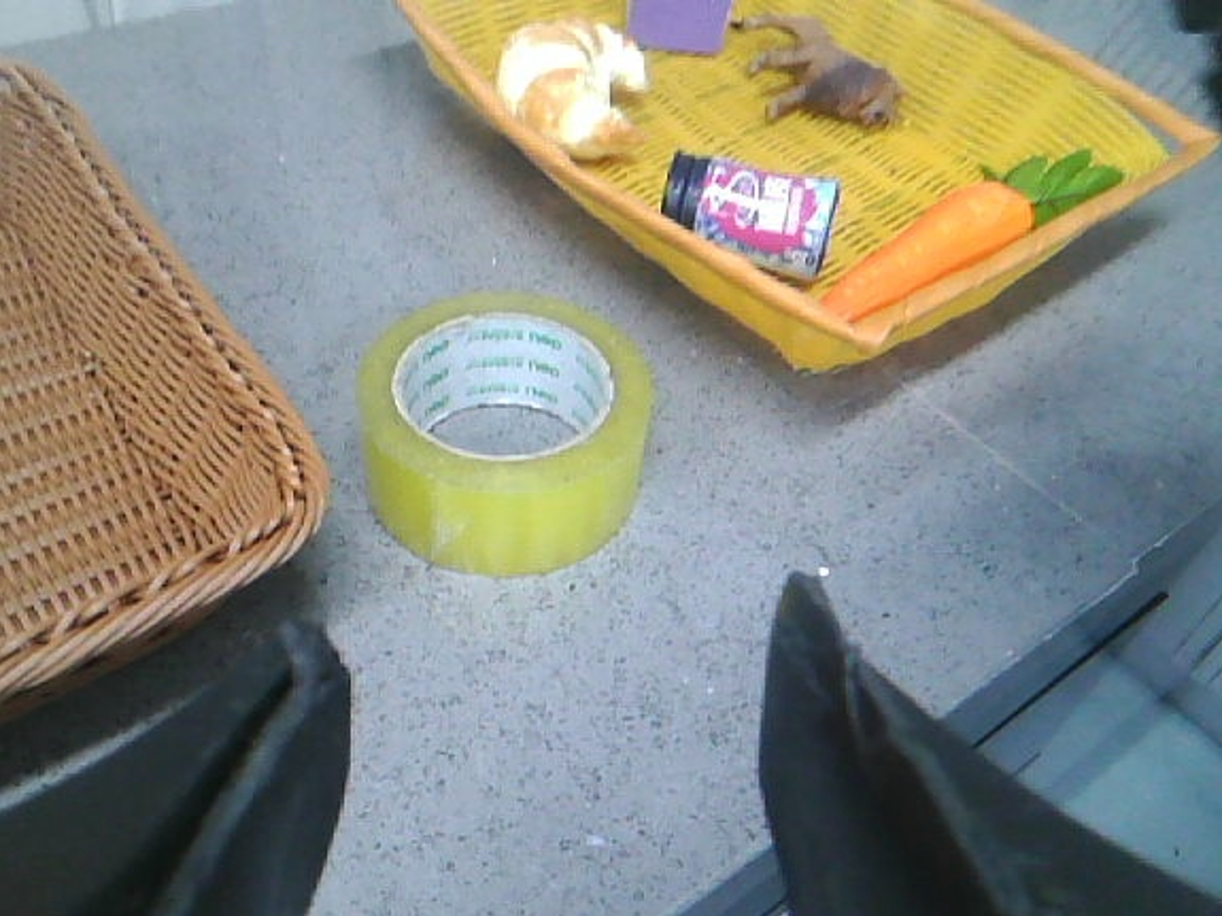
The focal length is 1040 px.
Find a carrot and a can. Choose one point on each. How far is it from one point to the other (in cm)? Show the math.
Carrot: pixel (929, 247), depth: about 47.6 cm
Can: pixel (751, 211), depth: about 47.7 cm
Difference across the image: about 8.2 cm
Depth difference = 47.7 - 47.6 = 0.1 cm
Total distance = sqrt(difference across the image^2 + depth difference^2) = sqrt(8.2^2 + 0.1^2) = 8.2 cm
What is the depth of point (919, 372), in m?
0.48
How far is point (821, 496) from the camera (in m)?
0.42
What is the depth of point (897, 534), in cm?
41.0
